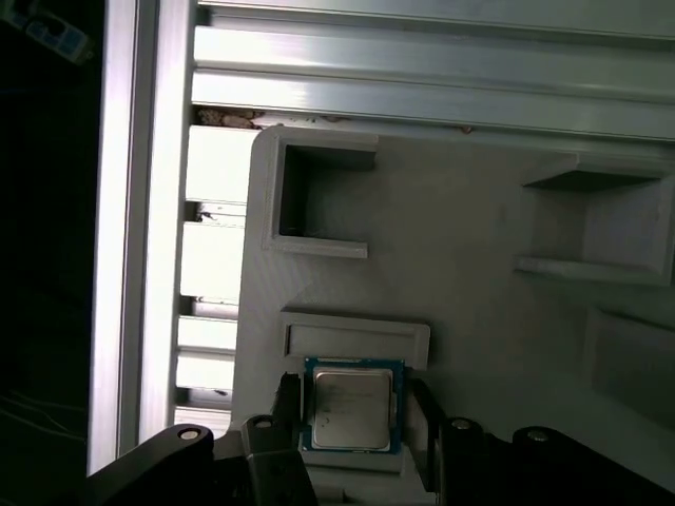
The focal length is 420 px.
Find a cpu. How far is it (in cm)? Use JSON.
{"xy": [352, 405], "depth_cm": 15.6}
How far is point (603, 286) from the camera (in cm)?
16.6
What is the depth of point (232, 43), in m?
0.170
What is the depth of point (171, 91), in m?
0.171
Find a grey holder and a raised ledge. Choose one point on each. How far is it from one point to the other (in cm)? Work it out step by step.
Grey holder: pixel (475, 241), depth ~ 16.6 cm
Raised ledge: pixel (357, 339), depth ~ 16.1 cm
Difference in the image plane ~ 6.1 cm
Depth difference = 16.6 - 16.1 = 0.5 cm
Straight-line distance = sqrt(difference in the image plane**2 + depth difference**2) = sqrt(6.1**2 + 0.5**2) = 6.1 cm
